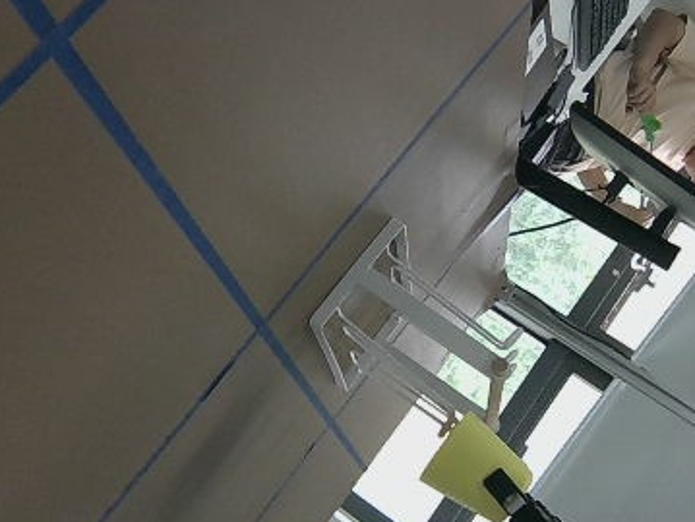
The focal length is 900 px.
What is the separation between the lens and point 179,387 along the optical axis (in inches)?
26.71

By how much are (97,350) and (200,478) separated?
31.0 cm

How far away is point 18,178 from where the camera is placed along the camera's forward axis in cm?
41.1

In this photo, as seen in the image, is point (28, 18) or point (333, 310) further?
point (333, 310)

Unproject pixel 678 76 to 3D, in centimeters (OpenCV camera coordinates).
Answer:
(98.8, -55.5, 260.7)

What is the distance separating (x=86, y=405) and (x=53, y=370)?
0.06 meters

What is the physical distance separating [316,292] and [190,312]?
0.663ft

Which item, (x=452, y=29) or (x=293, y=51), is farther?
(x=452, y=29)

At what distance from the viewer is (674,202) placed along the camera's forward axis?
3.758 feet

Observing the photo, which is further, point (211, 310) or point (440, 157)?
point (440, 157)

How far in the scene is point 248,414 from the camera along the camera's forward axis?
841mm

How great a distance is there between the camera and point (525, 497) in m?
0.76

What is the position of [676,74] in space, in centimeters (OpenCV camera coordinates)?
(98.2, -56.1, 260.8)

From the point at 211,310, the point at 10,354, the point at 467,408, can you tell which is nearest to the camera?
the point at 10,354

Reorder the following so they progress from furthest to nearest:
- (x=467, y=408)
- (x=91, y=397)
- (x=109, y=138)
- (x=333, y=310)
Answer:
(x=467, y=408)
(x=333, y=310)
(x=91, y=397)
(x=109, y=138)

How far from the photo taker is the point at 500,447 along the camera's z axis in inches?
31.44

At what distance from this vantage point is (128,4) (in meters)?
0.41

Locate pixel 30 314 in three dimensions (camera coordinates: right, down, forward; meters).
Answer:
(-0.159, 0.027, 0.476)

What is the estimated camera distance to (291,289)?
0.75 meters

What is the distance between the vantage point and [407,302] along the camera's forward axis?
0.83m

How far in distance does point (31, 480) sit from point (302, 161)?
26.5cm

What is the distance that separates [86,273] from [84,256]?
0.01 meters

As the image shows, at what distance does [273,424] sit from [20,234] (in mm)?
520
